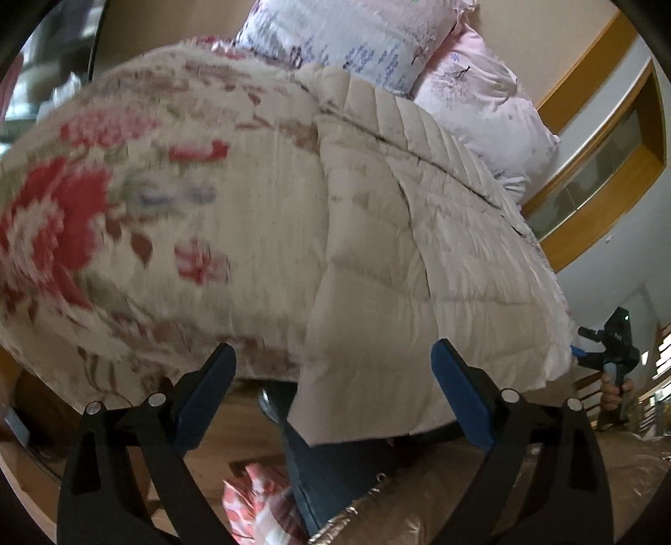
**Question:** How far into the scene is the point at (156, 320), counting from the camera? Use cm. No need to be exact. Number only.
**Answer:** 9

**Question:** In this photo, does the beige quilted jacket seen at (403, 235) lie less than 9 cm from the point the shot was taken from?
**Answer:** No.

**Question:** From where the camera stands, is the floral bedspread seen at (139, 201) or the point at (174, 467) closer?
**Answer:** point at (174, 467)

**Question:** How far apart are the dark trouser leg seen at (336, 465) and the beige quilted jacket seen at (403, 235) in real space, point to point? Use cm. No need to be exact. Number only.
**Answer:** 29

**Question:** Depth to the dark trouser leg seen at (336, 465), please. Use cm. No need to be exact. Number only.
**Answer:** 26

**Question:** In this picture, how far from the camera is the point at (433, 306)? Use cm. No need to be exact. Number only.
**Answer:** 16

